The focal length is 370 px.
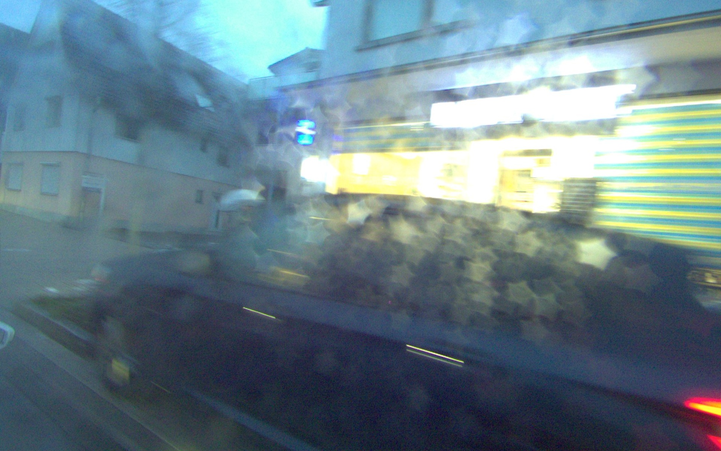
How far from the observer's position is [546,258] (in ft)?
5.17

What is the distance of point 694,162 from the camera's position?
174 inches

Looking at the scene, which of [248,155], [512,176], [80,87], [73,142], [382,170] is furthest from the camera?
[248,155]

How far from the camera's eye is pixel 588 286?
144 centimetres

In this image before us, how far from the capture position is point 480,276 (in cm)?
194

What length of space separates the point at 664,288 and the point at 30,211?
70.9 feet

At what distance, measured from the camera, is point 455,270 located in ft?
5.46

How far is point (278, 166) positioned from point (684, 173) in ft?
59.2

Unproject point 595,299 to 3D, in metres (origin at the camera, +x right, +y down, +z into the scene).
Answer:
(0.92, 0.24, 1.45)

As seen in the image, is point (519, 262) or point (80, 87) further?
point (80, 87)

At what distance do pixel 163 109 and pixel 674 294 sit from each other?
200 inches

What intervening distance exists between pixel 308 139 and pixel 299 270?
494 centimetres

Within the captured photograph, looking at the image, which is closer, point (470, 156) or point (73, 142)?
point (470, 156)

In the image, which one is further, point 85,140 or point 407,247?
point 85,140

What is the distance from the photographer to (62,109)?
14817 mm

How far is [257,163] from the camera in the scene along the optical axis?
2104 centimetres

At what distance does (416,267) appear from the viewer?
1.76 m

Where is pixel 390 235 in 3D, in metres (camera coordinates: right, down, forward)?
(0.15, 0.00, 1.93)

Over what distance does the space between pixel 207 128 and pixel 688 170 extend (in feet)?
19.8

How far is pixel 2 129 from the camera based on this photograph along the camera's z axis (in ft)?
58.3

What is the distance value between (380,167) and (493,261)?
23.0 ft

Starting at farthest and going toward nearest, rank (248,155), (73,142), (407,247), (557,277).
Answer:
1. (248,155)
2. (73,142)
3. (407,247)
4. (557,277)

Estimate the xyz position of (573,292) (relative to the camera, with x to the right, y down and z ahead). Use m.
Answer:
(0.81, 0.21, 1.42)
